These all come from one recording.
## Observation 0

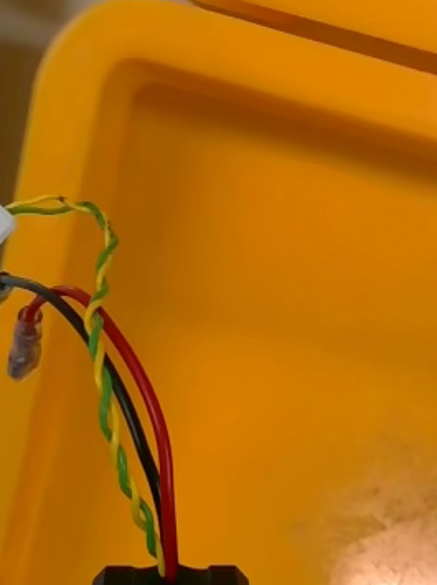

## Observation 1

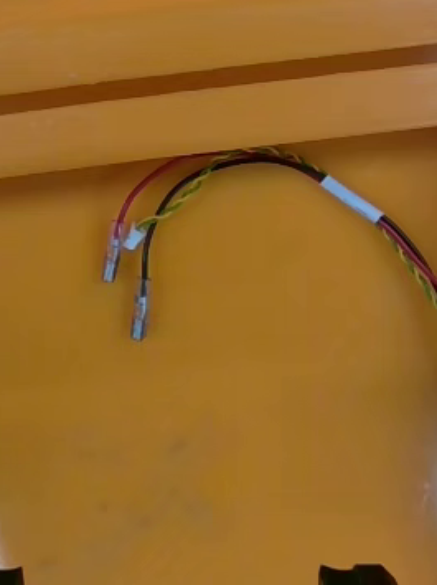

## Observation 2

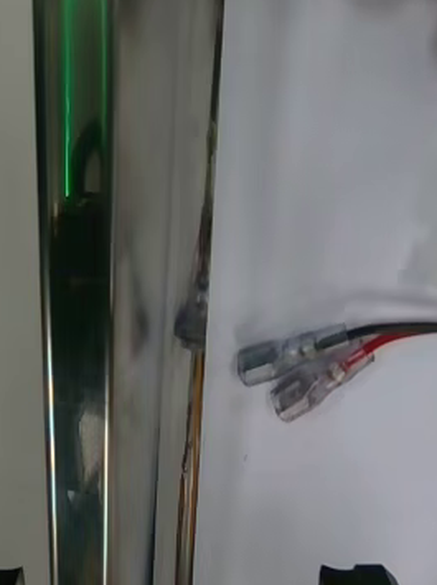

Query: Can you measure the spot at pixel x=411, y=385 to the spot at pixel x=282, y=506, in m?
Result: 0.041m.
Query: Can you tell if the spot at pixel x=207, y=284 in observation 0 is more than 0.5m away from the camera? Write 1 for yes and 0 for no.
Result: 0
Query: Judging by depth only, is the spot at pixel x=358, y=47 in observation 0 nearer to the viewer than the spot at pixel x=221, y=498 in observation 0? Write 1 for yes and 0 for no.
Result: 1
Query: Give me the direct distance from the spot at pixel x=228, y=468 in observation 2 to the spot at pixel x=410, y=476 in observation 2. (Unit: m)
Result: 0.038m.
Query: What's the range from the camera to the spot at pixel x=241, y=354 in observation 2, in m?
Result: 0.132m.
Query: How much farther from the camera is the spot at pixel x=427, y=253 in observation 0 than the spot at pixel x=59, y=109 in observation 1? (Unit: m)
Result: 0.093m.
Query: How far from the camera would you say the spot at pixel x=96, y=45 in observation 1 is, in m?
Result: 0.150m.
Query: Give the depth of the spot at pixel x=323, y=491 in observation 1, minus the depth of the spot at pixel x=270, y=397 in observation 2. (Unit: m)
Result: 0.127m.
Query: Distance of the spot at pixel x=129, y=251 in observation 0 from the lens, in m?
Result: 0.241m.
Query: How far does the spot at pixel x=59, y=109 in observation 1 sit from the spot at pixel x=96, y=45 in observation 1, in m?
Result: 0.017m.
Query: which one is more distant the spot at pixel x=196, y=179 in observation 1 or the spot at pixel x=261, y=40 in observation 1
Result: The spot at pixel x=196, y=179 in observation 1.
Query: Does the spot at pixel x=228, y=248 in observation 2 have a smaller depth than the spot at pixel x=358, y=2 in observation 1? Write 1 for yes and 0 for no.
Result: 1
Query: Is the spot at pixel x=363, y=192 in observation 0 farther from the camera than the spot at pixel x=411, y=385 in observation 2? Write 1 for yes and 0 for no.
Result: 1
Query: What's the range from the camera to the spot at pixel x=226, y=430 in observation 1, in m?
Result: 0.252m.
